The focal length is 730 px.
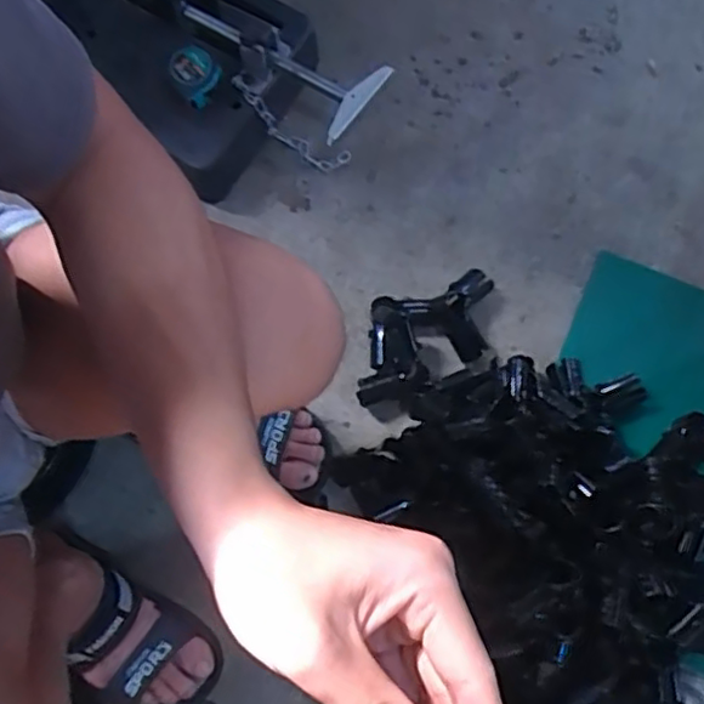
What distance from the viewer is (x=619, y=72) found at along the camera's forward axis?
943 millimetres

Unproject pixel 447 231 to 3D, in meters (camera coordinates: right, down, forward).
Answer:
(0.116, -0.147, 0.895)

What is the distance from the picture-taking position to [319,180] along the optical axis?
2.963ft

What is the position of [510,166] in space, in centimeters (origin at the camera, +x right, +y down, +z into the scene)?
(19.7, -23.0, 91.3)

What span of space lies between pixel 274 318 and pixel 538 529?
39.8cm

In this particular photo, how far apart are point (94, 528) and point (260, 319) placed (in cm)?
48.3

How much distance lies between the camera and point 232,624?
28.0cm

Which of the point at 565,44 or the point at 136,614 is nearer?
the point at 136,614

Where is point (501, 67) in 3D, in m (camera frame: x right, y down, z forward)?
(0.193, -0.366, 0.944)

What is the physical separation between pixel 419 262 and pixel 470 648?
0.659 metres

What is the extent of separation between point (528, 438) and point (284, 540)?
0.484 meters

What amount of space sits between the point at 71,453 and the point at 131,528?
14.6cm

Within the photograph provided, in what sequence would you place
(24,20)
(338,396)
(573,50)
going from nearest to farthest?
1. (24,20)
2. (338,396)
3. (573,50)

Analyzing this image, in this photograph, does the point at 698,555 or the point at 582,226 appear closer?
the point at 698,555

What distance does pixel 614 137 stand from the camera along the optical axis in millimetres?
928

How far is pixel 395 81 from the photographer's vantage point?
94.2cm

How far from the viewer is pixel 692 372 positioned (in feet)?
2.727

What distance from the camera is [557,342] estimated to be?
0.859 metres

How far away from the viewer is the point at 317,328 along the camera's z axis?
446 millimetres

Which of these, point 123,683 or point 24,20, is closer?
point 24,20

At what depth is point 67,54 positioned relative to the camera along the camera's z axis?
353mm

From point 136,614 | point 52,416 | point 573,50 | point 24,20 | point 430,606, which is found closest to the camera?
point 430,606

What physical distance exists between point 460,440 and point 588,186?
0.379 m
